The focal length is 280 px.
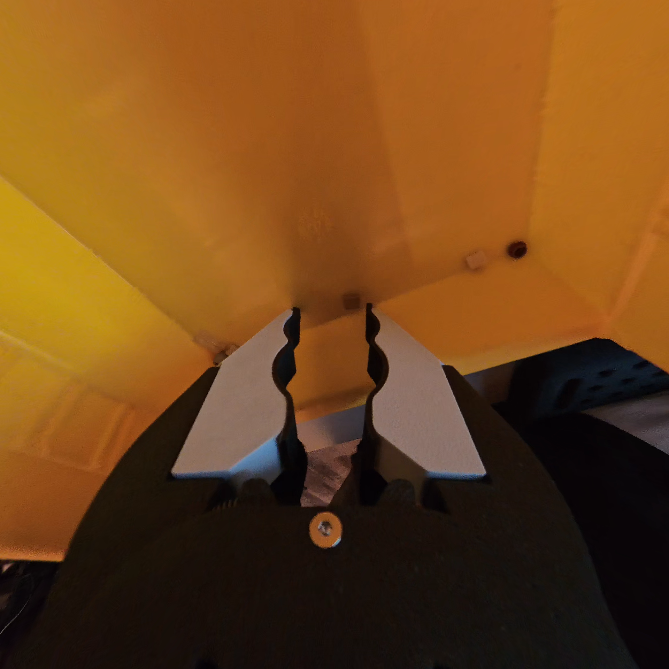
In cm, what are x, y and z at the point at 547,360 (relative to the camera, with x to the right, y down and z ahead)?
(14.7, 1.8, 19.4)

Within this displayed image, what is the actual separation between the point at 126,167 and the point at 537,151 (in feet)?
0.504

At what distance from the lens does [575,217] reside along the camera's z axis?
107 millimetres

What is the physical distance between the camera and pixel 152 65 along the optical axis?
0.083 m

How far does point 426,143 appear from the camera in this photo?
0.104 metres

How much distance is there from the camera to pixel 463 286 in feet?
0.471

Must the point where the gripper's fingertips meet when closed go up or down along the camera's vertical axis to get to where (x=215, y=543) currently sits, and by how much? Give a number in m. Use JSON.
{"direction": "down", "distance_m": 0.051}

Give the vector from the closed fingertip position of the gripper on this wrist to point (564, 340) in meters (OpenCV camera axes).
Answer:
(0.098, 0.017, -0.034)

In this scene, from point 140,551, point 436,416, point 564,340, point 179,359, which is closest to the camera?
point 140,551

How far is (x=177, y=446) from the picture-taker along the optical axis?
0.069 metres

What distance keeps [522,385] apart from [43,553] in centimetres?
27.6

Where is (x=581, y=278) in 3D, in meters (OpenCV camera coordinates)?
(0.102, -0.023, 0.116)

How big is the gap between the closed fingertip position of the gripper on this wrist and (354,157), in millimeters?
71

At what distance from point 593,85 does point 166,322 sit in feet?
0.618

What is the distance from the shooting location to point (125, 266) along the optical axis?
126mm

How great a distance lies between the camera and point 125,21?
0.076 m

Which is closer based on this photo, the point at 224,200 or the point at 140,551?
the point at 140,551

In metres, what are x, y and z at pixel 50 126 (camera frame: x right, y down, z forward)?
(-0.091, -0.067, 0.090)

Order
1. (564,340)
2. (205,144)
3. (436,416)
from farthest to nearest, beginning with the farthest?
(564,340)
(205,144)
(436,416)

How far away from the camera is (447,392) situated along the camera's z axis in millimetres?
83

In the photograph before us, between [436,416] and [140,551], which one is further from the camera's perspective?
[436,416]

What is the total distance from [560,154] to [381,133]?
0.215 feet

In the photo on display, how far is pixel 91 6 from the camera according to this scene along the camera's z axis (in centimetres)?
7.4

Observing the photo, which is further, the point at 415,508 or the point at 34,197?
the point at 34,197

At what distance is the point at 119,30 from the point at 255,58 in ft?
0.119

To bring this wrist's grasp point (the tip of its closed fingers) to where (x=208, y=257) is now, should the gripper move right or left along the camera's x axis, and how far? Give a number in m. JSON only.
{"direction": "left", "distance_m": 0.057}

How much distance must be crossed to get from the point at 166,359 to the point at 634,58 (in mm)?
194
